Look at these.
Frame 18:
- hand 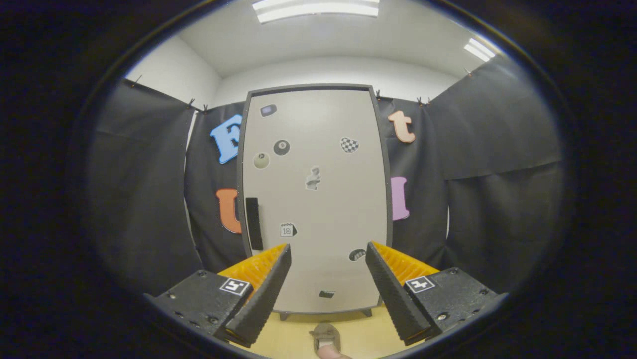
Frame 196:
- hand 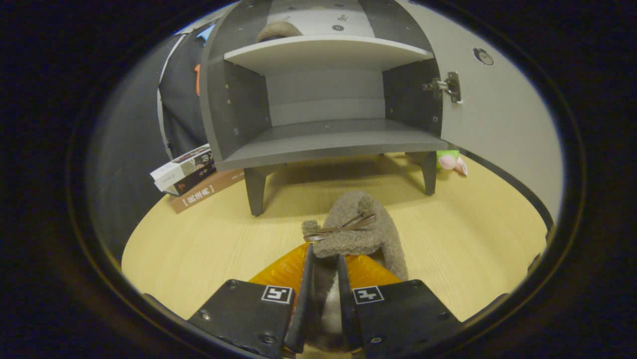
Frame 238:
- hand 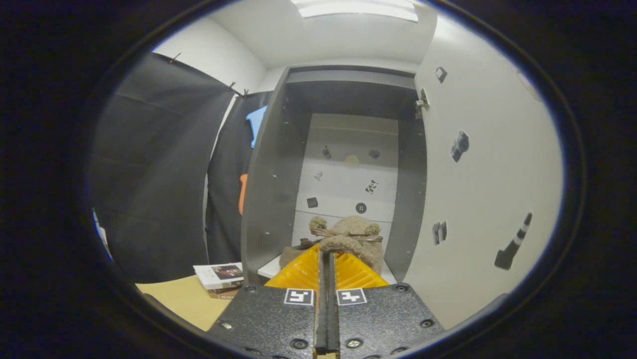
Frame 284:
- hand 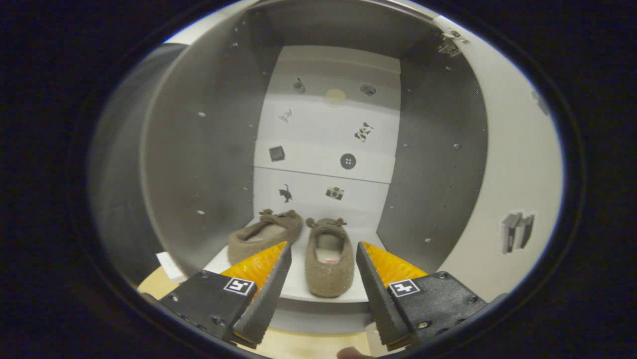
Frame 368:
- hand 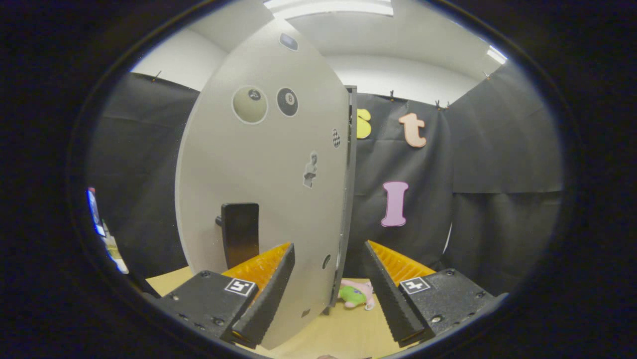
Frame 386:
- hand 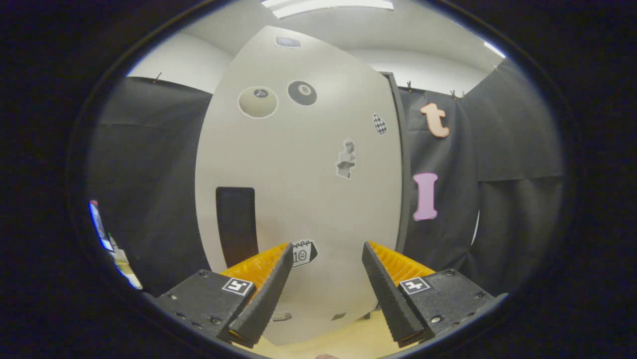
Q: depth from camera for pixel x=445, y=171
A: 69.9 cm from the camera.
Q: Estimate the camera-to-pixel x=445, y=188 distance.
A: Approximately 69.9 cm.
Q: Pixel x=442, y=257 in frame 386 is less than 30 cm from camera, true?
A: No.
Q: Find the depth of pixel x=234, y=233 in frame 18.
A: That's 92.2 cm.
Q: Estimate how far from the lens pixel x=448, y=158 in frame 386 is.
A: 69.1 cm, roughly.
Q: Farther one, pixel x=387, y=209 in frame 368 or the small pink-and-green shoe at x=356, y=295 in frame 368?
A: The farther one is pixel x=387, y=209 in frame 368.
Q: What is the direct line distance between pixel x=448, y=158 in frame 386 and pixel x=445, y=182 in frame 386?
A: approx 15.8 cm
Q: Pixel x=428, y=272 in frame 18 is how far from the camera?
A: That's 7.2 cm.
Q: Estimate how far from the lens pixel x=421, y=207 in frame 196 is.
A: Approximately 24.7 cm.
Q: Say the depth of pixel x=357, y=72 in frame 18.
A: Close to 131.8 cm.
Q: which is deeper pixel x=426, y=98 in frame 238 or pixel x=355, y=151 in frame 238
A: Pixel x=355, y=151 in frame 238 is the farther one.
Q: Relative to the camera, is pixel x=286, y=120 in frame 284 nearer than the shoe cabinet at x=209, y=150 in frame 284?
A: No.
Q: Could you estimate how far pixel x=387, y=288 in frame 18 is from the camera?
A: Roughly 8.1 cm.
